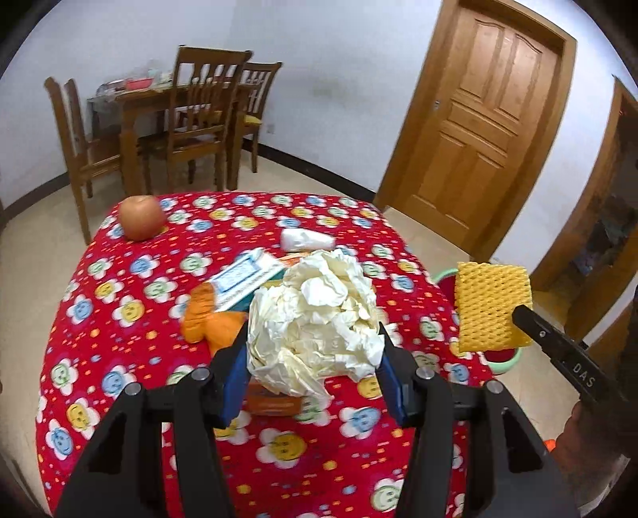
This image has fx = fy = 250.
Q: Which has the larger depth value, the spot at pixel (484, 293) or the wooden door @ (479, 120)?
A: wooden door @ (479, 120)
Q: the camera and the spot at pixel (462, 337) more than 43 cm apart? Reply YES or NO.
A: NO.
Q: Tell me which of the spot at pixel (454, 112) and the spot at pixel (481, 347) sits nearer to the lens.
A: spot at pixel (481, 347)
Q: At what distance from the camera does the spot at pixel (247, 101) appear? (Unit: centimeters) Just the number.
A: 118.8
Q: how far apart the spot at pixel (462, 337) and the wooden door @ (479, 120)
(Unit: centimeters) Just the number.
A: 179.6
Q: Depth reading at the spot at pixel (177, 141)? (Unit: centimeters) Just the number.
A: 97.0
